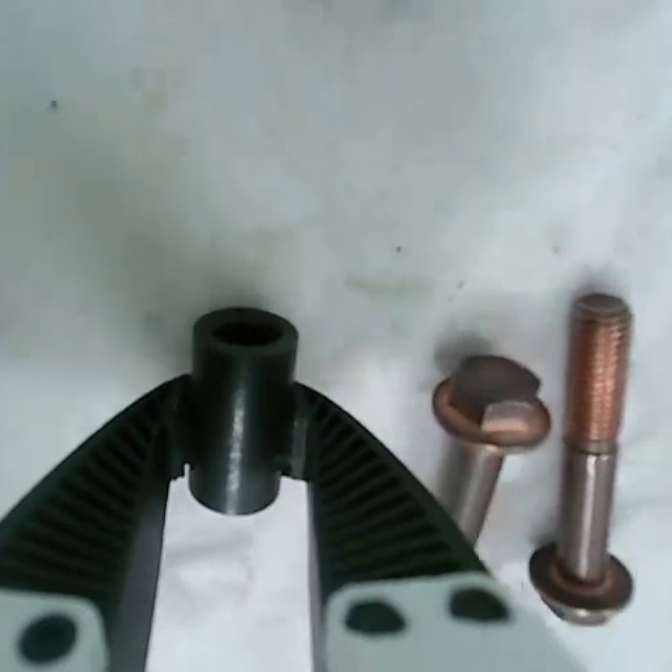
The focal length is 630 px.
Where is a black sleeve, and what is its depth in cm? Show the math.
Pixel: (242, 406)
Endpoints: (238, 308), (238, 514)
Span in the image = 514 - 308 = 206 px
Real span ~ 4.2 cm
Depth = focal length * real span / span in the image = 630 * 4.2 / 206 = 12.8 cm
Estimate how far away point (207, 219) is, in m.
0.129
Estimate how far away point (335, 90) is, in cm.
11.8
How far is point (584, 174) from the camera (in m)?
0.125
